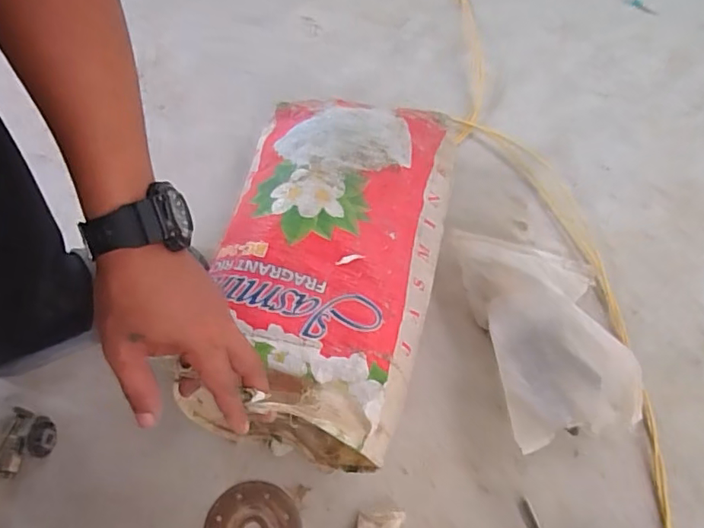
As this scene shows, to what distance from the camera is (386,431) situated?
45.6cm

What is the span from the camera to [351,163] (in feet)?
1.863

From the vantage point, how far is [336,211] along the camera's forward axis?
0.538 metres

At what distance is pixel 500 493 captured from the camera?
0.520 metres

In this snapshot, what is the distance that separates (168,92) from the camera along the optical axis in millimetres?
793

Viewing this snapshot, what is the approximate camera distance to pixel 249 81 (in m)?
0.818

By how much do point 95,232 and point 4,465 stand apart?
33.5cm

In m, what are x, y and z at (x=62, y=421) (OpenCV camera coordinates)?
(-0.308, 0.167, 0.544)

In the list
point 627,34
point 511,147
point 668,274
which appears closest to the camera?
point 668,274

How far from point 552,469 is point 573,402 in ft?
0.287

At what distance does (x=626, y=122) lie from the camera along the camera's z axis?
75.9cm

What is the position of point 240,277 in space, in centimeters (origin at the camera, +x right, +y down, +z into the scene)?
(-10.3, 1.3, 49.2)

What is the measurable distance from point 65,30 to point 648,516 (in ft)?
2.014

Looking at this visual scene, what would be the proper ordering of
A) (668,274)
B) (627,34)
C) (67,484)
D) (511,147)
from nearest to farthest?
(67,484)
(668,274)
(511,147)
(627,34)

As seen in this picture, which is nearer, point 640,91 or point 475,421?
point 475,421

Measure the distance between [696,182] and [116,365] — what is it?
2.297 ft

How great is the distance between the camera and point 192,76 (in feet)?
2.695

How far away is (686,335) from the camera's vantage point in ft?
2.010

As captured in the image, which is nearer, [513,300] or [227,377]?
[227,377]

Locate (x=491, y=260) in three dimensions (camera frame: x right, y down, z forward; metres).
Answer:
(0.147, -0.002, 0.601)

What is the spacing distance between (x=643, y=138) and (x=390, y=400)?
0.514m

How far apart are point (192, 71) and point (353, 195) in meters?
0.427

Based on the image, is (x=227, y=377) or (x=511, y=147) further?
(x=511, y=147)
